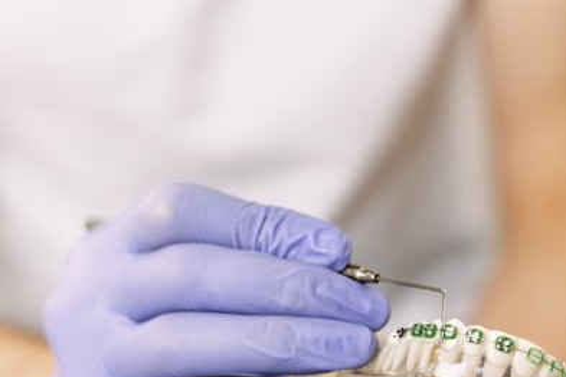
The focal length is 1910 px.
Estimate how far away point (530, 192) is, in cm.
96.7
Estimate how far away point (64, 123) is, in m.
0.898
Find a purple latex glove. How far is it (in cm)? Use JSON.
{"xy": [189, 348], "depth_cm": 68.7}
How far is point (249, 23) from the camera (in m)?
0.908
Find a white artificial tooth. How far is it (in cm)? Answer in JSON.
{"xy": [523, 373], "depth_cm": 64.4}
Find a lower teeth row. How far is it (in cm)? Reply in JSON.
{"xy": [480, 366], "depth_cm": 64.6}
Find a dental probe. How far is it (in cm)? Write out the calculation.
Position in the image: (347, 272)
Opposite edges: (85, 220), (445, 295)
Apparent span = sqrt((445 - 85)**2 + (295 - 220)**2) = 368 px
Actual span ~ 13.1 cm
Depth = focal length * actual span / apparent span = 1910 * 13.1 / 368 = 68.0 cm
